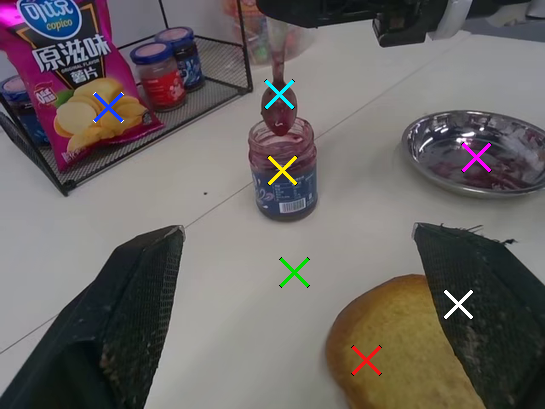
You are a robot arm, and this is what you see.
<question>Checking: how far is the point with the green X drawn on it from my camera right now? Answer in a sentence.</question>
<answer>I'd estimate 27 centimeters.</answer>
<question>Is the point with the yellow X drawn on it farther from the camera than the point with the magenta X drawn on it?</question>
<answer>No.</answer>
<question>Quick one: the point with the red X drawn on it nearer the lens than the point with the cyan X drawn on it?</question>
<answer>Yes.</answer>
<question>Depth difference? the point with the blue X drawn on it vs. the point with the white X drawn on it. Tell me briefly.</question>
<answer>Around 31 centimeters deeper.</answer>
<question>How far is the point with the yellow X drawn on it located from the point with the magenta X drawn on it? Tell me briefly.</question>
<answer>Around 21 centimeters, point to point.</answer>
